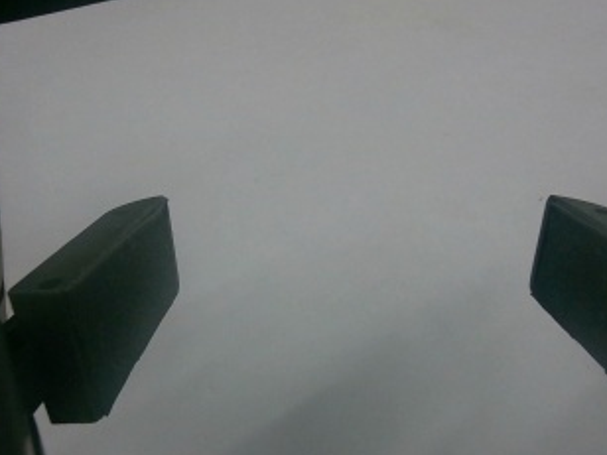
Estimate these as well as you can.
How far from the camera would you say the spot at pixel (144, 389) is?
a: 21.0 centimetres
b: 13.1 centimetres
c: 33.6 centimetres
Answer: b: 13.1 centimetres
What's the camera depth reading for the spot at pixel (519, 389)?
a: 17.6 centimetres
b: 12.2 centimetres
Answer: b: 12.2 centimetres
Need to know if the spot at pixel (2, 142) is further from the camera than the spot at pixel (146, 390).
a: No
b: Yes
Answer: b: Yes
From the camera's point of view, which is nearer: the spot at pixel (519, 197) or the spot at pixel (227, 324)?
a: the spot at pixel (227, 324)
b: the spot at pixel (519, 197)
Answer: a: the spot at pixel (227, 324)
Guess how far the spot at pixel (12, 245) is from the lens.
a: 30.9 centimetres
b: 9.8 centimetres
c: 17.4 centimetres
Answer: c: 17.4 centimetres
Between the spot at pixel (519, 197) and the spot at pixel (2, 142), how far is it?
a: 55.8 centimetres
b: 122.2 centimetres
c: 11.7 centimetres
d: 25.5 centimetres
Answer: d: 25.5 centimetres
